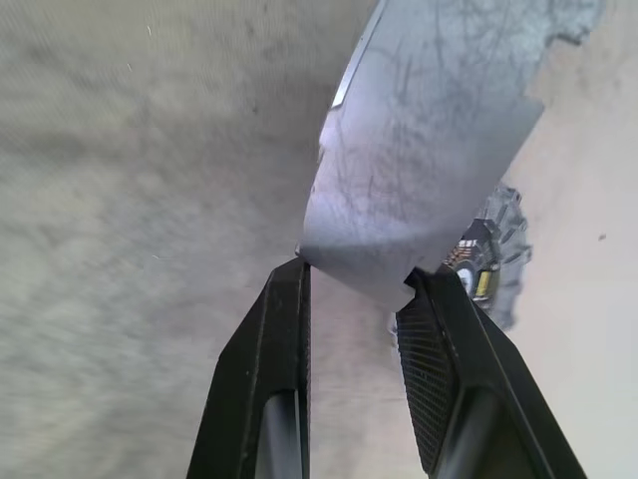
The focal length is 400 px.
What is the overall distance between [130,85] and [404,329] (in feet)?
0.289

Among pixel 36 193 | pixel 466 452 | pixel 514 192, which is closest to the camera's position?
pixel 466 452

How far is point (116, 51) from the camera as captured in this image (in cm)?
9.4

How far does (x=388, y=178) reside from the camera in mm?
70

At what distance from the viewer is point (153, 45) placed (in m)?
0.098

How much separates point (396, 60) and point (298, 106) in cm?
6.2

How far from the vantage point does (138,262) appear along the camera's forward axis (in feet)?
0.353

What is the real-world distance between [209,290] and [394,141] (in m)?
0.076

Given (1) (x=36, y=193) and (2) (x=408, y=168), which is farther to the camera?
(1) (x=36, y=193)

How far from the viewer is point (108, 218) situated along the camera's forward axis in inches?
3.99

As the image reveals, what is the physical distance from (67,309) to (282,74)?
89 millimetres

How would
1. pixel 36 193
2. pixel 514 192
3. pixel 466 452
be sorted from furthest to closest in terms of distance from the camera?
1. pixel 514 192
2. pixel 36 193
3. pixel 466 452

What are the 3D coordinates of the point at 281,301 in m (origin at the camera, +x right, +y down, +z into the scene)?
(-0.006, 0.011, 0.072)

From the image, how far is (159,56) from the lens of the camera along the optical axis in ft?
0.326

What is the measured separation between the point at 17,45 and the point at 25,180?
0.029m

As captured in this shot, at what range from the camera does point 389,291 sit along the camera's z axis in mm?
78

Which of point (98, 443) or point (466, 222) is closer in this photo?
point (466, 222)

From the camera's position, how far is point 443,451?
6.7 centimetres

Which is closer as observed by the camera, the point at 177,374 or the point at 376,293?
the point at 376,293

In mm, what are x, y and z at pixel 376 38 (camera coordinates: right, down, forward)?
(10, -33, 65)

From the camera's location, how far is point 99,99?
3.73 inches

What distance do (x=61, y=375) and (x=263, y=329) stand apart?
0.070 metres

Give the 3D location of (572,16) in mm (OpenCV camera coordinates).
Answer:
(40, -35, 61)
